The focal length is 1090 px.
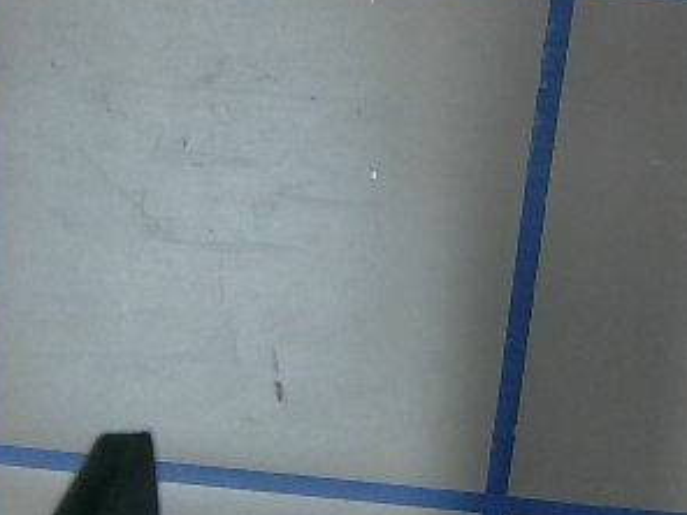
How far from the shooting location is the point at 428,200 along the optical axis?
458 millimetres

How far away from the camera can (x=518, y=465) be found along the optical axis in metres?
0.489

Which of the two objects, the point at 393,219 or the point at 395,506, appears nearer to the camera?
the point at 393,219

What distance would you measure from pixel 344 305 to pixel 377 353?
26 mm

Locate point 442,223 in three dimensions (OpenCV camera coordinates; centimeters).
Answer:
(4.2, -1.4, 46.1)

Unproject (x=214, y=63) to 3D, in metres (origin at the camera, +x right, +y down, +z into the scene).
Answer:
(-0.053, -0.080, 0.449)

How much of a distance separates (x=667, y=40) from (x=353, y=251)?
157mm

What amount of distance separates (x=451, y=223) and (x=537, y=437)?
0.346 ft

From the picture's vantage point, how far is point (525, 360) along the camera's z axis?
475 mm

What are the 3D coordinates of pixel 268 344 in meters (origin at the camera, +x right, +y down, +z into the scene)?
(-0.033, 0.038, 0.481)

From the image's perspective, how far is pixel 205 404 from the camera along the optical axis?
49.1 cm

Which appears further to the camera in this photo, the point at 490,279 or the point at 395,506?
the point at 395,506

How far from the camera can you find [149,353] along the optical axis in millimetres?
486

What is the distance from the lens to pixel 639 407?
1.566ft

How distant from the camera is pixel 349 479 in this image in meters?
0.497

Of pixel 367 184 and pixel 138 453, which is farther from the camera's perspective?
pixel 367 184

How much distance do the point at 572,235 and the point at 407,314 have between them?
79 mm

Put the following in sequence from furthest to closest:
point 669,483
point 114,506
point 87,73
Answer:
point 669,483, point 87,73, point 114,506

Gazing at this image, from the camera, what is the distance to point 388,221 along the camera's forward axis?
0.462m

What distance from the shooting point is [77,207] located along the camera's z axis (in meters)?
0.470

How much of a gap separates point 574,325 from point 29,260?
0.238 metres

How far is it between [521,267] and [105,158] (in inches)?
7.18

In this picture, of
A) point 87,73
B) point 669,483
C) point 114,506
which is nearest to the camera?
point 114,506
